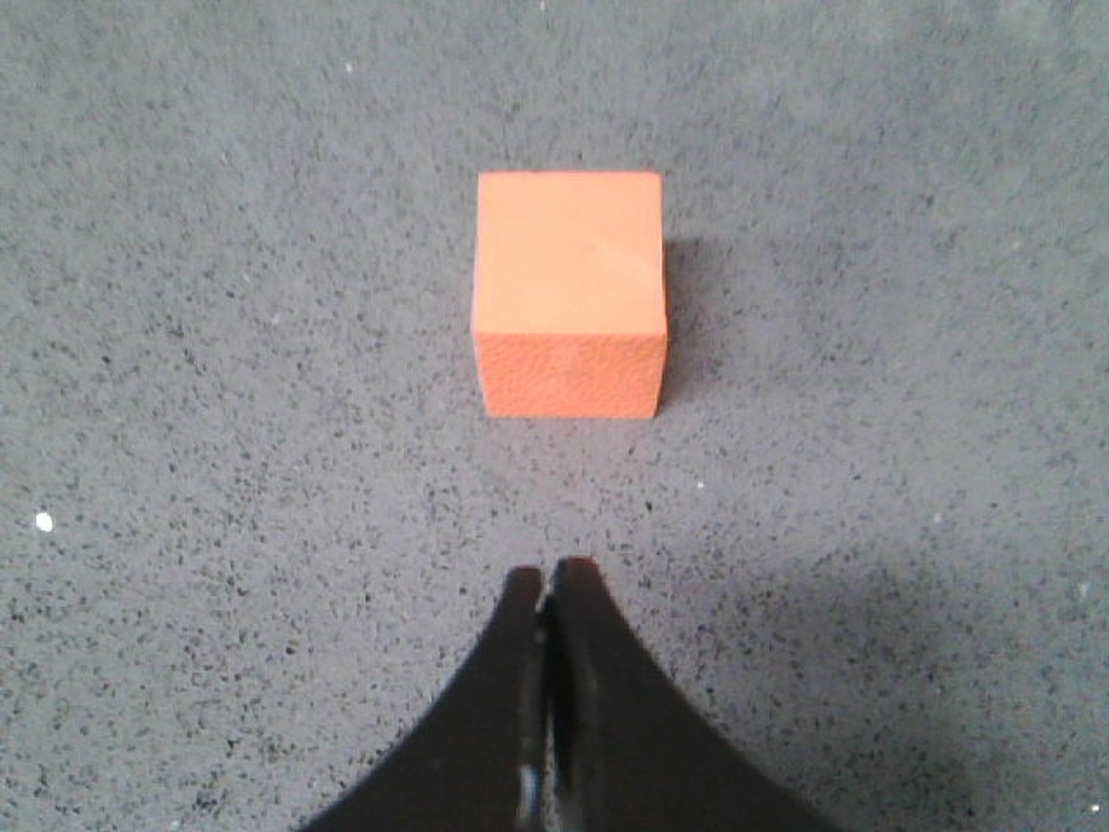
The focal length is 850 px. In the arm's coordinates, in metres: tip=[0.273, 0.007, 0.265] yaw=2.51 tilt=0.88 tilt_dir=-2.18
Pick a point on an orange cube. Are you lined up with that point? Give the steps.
Orange cube: at (567, 260)
Spot straight below the gripper: (582, 768)
Offset right in the image ≈ 0.000 m
Offset up in the image ≈ 0.136 m
Image right, in the arm's axes = (cos(yaw), sin(yaw)) = (cos(2.51), sin(2.51)) = (-0.807, 0.590)
Image up, in the arm's axes = (-sin(yaw), cos(yaw)) = (-0.590, -0.807)
Move = offset right × image right + offset up × image up = 0.000 × (-0.807, 0.590) + 0.136 × (-0.590, -0.807) = (-0.080, -0.110) m
New position = tip + move = (0.273, 0.007) + (-0.080, -0.110) = (0.193, -0.103) m
Distance to move = √((-0.080)² + (-0.110)²) = 0.136 m
Lined up (within 0.02 m)? 0.136 ≥ 0.02, so no
